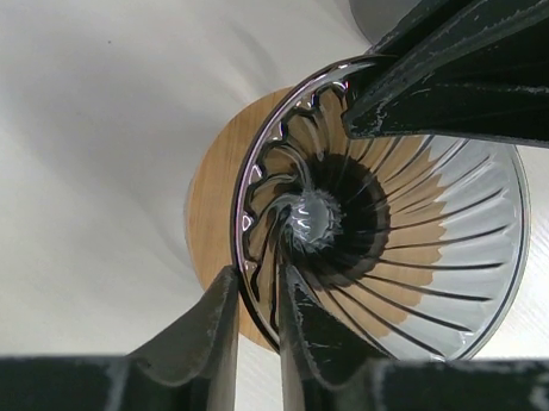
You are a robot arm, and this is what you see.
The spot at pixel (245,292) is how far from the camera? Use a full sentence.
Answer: The spot at pixel (245,292) appears at a camera distance of 0.143 meters.
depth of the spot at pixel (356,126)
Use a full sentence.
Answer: The range from the camera to the spot at pixel (356,126) is 0.158 meters.
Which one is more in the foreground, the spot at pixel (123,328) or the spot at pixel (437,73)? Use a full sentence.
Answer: The nearer to the camera, of the spot at pixel (123,328) and the spot at pixel (437,73), is the spot at pixel (437,73).
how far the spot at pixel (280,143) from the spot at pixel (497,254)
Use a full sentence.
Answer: The distance separating the spot at pixel (280,143) and the spot at pixel (497,254) is roughly 0.093 meters.
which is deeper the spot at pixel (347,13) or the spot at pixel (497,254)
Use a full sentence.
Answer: Between the spot at pixel (347,13) and the spot at pixel (497,254), the more distant from the lens is the spot at pixel (347,13).
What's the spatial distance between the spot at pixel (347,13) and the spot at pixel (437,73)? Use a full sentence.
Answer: The actual distance between the spot at pixel (347,13) and the spot at pixel (437,73) is close to 0.214 meters.
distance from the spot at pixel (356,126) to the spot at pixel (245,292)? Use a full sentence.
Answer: The spot at pixel (356,126) and the spot at pixel (245,292) are 0.066 meters apart.
